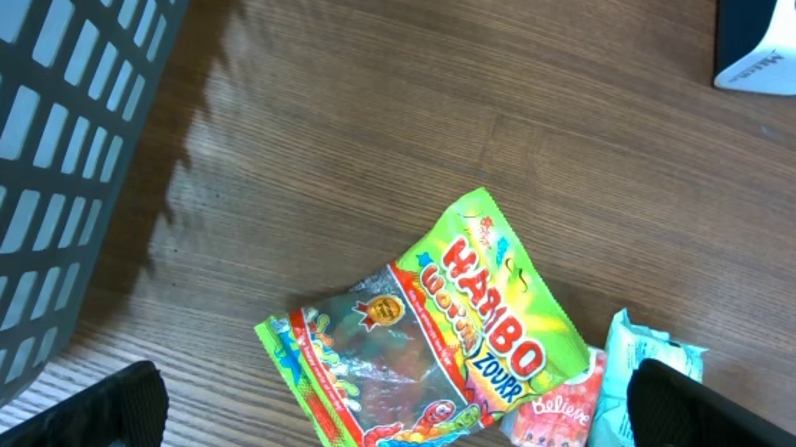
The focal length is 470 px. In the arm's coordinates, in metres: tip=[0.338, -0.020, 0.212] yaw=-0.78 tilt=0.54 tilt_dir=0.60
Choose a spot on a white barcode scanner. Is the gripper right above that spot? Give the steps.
White barcode scanner: pixel (786, 50)
Spot straight below the gripper: (359, 296)
Error right in the image ≈ 0.280 m
Error up in the image ≈ 0.167 m
Image right, in the arm's axes = (cos(yaw), sin(yaw)) = (cos(-0.78), sin(-0.78)) = (0.711, -0.703)
Image up, in the arm's axes = (-sin(yaw), cos(yaw)) = (0.703, 0.711)
Move = error right · image right + error up · image up = 0.280 · (0.711, -0.703) + 0.167 · (0.703, 0.711) = (0.316, -0.078) m
Target = tip + move = (0.338, -0.020) + (0.316, -0.078) = (0.654, -0.098) m
Length of the move = √(0.316² + (-0.078)²) = 0.325 m
Lined up (within 0.02 m)? 0.325 ≥ 0.02, so no
